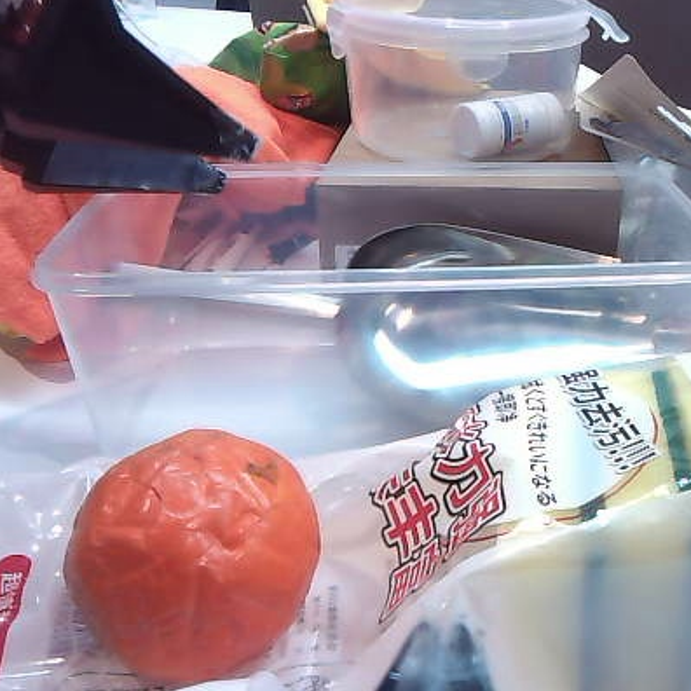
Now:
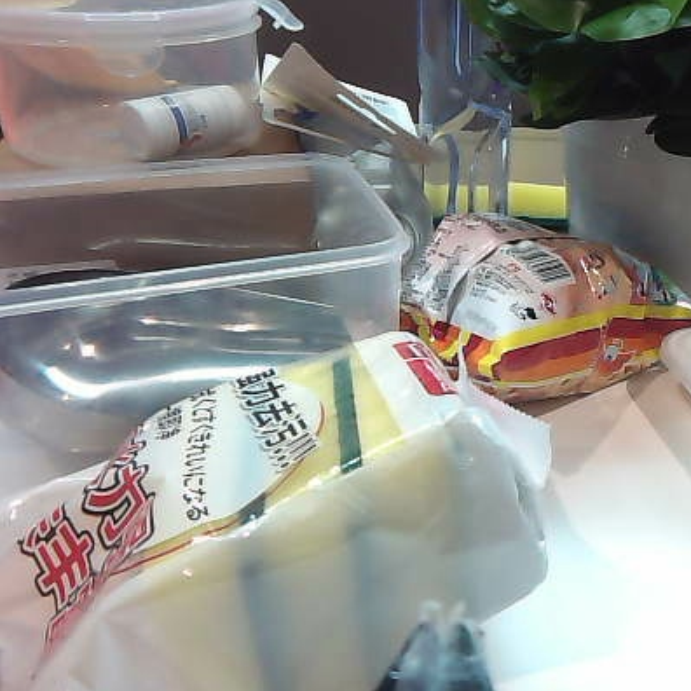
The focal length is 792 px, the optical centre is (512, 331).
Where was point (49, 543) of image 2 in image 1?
[398, 500]
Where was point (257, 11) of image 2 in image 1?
[587, 23]
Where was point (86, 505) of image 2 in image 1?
[435, 471]
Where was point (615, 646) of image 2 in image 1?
out of view
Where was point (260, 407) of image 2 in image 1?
[588, 406]
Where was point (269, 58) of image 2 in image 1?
[583, 68]
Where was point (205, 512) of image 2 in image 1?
[553, 499]
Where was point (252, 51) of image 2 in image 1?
[574, 61]
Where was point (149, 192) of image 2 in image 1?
[474, 188]
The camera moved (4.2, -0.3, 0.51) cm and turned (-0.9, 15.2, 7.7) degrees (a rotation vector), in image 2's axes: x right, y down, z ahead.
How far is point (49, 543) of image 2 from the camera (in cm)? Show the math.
Match in image 1: (398, 500)
Lens distortion: small
Corrected for the turn = (398, 500) rotated by (0.9, -15.2, -7.7) degrees = (197, 528)
Parallax in x = 197 - 49 = 148 px
Pixels from centre = 197 - 512 = -315 px
Depth = (focal length × move right - pixels from centre × move ahead) / parallax = (792 × 4.2 - (-315) × 0.51) / 148 = (3326.4 - (-160.65)) / 148 = 3487.05 / 148 = 23.6 cm
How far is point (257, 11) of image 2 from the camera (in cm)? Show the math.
Match in image 1: (587, 23)
Lens distortion: small
Corrected for the turn = (587, 23) rotated by (0.9, -15.2, -7.7) degrees = (332, 10)
Parallax in x = 332 - 257 = 75 px
Pixels from centre = 332 - 512 = -180 px
Depth = (focal length × move right - pixels from centre × move ahead) / parallax = (792 × 4.2 - (-180) × 0.51) / 75 = (3326.4 - (-91.8)) / 75 = 3418.2 / 75 = 45.6 cm
